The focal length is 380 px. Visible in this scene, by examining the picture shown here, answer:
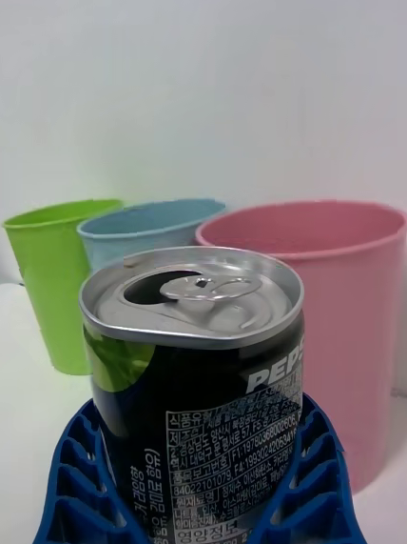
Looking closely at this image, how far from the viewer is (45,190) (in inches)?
27.65

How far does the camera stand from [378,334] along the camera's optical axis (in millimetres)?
269

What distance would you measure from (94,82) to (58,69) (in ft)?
0.276

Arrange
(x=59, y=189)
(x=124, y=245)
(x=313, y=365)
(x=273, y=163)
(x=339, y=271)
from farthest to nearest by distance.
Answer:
(x=59, y=189) > (x=273, y=163) > (x=124, y=245) > (x=313, y=365) > (x=339, y=271)

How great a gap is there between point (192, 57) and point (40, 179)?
0.411 m

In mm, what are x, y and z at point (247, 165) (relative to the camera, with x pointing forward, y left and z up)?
(429, -51, 122)

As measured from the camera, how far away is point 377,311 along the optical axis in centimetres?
25.9

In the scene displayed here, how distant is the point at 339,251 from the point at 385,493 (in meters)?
0.226

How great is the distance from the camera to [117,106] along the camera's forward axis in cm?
51.6

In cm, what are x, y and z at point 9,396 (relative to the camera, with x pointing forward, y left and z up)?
(50.0, 26.4, -17.0)

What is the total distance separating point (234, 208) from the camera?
461 millimetres

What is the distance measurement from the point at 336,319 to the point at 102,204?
17.08 inches

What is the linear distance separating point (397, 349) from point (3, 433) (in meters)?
0.459

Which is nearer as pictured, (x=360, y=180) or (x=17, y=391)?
(x=360, y=180)

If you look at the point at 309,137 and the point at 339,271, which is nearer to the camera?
the point at 339,271

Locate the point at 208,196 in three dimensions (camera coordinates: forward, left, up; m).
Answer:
(0.478, -0.007, 0.096)

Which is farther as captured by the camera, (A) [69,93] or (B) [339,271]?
(A) [69,93]

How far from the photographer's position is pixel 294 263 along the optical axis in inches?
9.20

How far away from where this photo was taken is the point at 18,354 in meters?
0.606

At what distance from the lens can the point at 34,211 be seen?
1.852ft

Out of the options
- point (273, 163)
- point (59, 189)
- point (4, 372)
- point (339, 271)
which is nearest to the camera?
point (339, 271)

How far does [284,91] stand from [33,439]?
1.526 feet

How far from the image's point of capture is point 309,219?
0.369 meters
